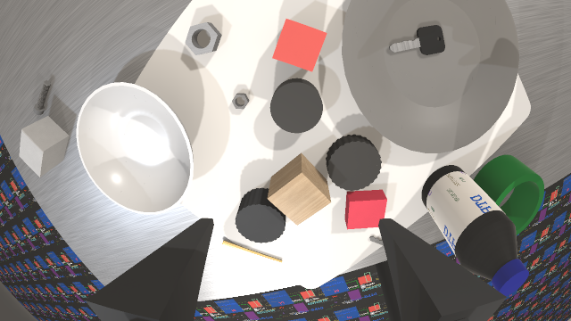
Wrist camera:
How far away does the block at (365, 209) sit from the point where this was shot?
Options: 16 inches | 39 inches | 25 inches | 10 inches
10 inches
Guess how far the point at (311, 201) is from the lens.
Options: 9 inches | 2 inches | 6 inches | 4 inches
9 inches
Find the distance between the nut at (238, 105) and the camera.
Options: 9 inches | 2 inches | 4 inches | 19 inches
9 inches
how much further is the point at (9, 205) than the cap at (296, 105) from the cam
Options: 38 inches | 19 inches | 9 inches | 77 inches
38 inches
